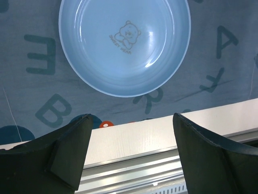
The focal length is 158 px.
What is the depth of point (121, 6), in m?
0.238
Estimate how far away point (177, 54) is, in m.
0.268
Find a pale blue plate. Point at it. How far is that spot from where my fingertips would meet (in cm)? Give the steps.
Where the fingertips would meet: at (132, 117), depth ≈ 14.9 cm
Pale blue plate: at (125, 45), depth ≈ 26.1 cm
Forward = object depth − fingertip depth = 26.1 − 14.9 = 11.2 cm
Right of the fingertips ≈ -1.1 cm
Down from the fingertips ≈ -10.5 cm
Straight-line distance = √(forward² + right² + down²) = √(11.2² + (-1.1)² + (-10.5)²) = 15.4 cm
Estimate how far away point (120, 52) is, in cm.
26.3
